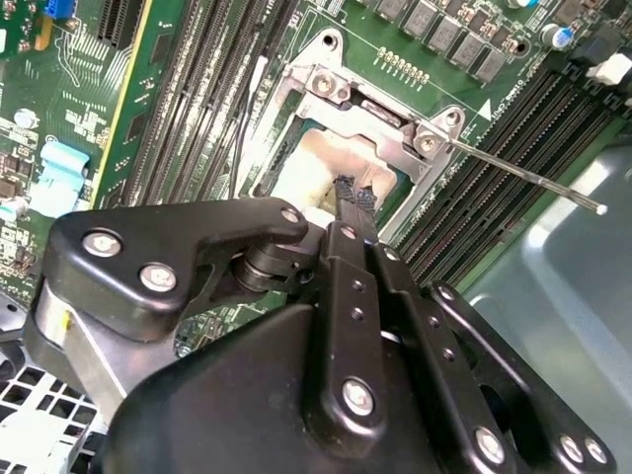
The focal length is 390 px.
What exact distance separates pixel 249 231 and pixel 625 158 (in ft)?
0.51

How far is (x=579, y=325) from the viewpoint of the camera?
0.464 ft

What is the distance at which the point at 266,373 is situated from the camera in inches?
2.61

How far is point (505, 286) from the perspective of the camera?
17.9 cm

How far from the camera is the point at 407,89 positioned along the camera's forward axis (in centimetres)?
14.8

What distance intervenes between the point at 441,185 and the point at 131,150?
0.416 feet

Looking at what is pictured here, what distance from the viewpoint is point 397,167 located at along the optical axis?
0.16 metres

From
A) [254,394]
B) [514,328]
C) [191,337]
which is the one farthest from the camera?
[191,337]

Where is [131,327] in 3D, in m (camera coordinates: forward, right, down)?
(0.066, -0.031, 0.016)

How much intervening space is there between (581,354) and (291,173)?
0.408ft

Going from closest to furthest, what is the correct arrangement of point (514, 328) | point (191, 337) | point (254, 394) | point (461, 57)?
point (254, 394), point (461, 57), point (514, 328), point (191, 337)

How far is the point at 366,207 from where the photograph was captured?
151 millimetres

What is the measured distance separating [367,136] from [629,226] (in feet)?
0.33

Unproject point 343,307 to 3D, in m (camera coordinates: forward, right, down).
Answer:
(0.082, 0.006, 0.015)

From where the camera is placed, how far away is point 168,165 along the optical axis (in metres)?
0.16

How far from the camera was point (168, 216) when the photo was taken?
3.37 inches

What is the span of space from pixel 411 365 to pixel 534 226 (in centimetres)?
12.7

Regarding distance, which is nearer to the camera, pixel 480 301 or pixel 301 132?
pixel 301 132

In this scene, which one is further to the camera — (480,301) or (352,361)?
(480,301)

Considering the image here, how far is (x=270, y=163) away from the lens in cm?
16.1

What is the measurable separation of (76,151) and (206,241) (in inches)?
4.45

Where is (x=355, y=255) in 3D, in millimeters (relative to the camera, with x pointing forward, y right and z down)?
(110, 12, 6)
